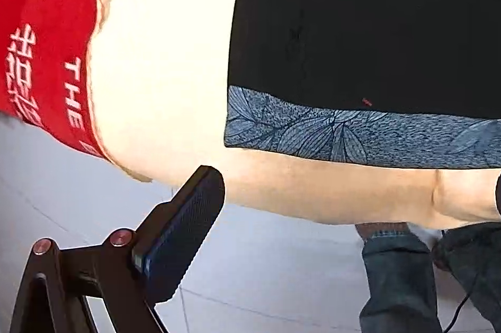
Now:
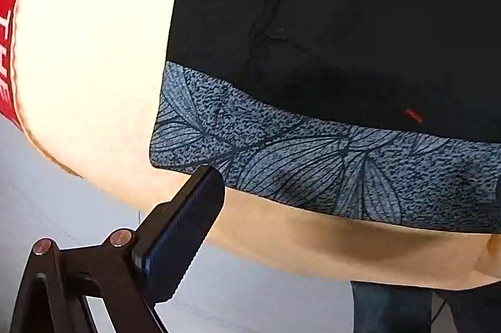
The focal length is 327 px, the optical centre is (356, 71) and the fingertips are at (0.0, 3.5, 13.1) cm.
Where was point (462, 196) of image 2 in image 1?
[398, 143]
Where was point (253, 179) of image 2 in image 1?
[286, 143]
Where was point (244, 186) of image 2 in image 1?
[281, 148]
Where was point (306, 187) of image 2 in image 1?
[314, 145]
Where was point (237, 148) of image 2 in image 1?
[276, 128]
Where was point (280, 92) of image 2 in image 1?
[297, 95]
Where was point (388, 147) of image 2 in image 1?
[355, 119]
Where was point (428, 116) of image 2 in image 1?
[374, 101]
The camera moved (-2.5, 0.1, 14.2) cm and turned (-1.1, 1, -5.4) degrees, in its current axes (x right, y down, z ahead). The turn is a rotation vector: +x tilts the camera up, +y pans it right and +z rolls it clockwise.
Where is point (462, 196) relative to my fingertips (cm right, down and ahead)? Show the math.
Same point in image 1: (398, 143)
Lens distortion: too large to triangulate
Estimated depth ≈ 14.7 cm
Right of the camera ≈ 5.2 cm
Down from the camera ≈ 6.2 cm
From the fingertips = (right, down, depth) - fingertips = (5.2, 6.2, 14.7) - (0.0, 3.5, 13.1) = (5.2, 2.7, 1.6) cm
Between the fingers? no
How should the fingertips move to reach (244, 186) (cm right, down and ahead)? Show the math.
Same point in image 1: (281, 148)
Lens distortion: too large to triangulate
Estimated depth ≈ 15.3 cm
Right of the camera ≈ -5.7 cm
Down from the camera ≈ 5.9 cm
From the fingertips = (right, down, depth) - fingertips = (-5.7, 5.9, 15.3) - (0.0, 3.5, 13.1) = (-5.7, 2.4, 2.2) cm
Between the fingers? no
